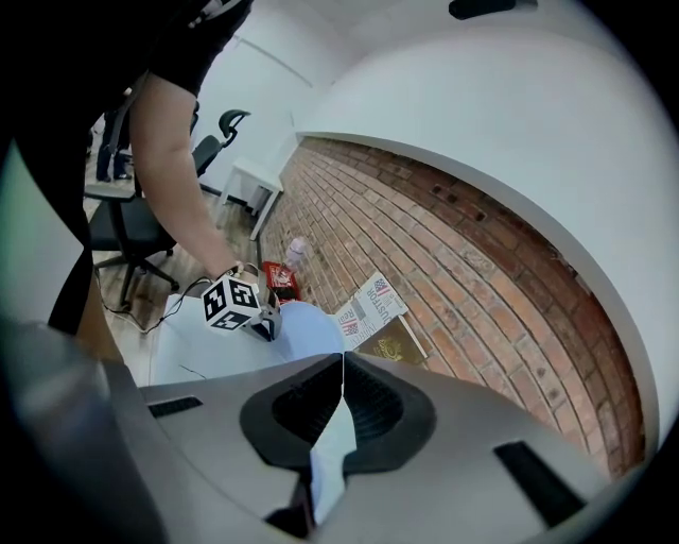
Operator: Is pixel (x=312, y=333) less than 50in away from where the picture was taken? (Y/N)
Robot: Y
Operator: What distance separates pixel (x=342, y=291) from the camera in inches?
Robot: The camera is 30.5in from pixel (x=342, y=291).
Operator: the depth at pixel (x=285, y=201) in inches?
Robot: The camera is 66.0in from pixel (x=285, y=201).
